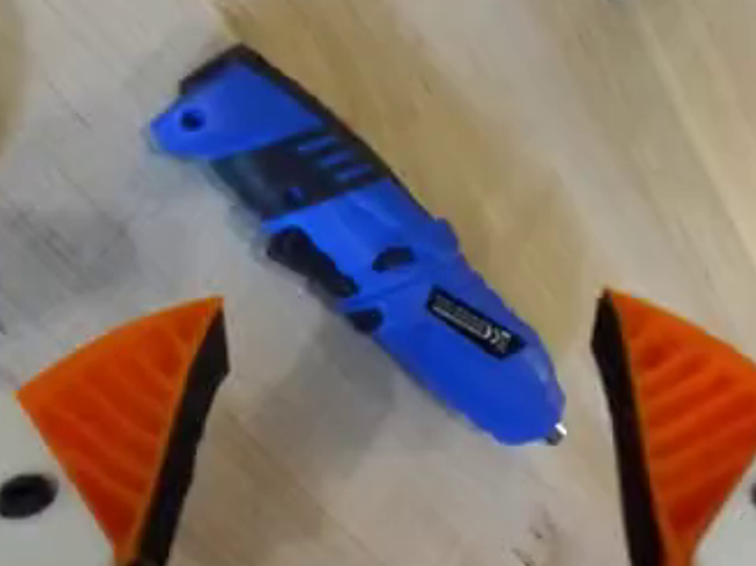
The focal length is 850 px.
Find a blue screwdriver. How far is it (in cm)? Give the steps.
Pixel: (361, 252)
Edge pixels: (330, 301), (423, 208)
Apparent size = sqrt((423 - 330)^2 + (301 - 208)^2) = 132 px
Physical size: about 4.6 cm
Depth = focal length * physical size / apparent size = 850 * 4.6 / 132 = 29.6 cm
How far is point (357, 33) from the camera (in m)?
0.32
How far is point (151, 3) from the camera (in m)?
0.28
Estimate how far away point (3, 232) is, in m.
0.26
